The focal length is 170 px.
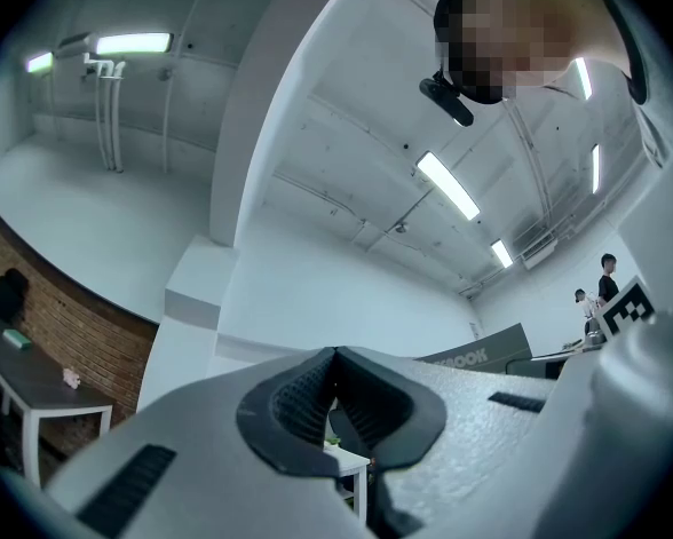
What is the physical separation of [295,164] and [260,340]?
201.3 centimetres

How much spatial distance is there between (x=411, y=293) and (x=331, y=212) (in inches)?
74.50

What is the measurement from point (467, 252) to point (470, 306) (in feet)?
6.977

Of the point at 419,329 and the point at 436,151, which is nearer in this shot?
the point at 436,151

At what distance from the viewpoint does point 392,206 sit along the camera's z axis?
7.983 ft

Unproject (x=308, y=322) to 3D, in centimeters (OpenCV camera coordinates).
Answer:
(-26.0, 49.5, 157.0)

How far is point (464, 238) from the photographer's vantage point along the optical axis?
2.961 metres

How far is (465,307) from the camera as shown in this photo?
4027 millimetres

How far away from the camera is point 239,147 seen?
721 millimetres

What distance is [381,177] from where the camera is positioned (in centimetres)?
209.1

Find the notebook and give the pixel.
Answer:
(484, 353)

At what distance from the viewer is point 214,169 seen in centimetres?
80.1

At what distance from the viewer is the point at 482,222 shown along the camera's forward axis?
2823 mm

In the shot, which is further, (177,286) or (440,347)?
(440,347)

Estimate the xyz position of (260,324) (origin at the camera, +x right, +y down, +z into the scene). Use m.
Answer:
(-0.620, 0.456, 1.316)

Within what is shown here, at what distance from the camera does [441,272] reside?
3386mm

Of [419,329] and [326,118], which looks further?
[419,329]

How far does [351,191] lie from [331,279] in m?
1.256
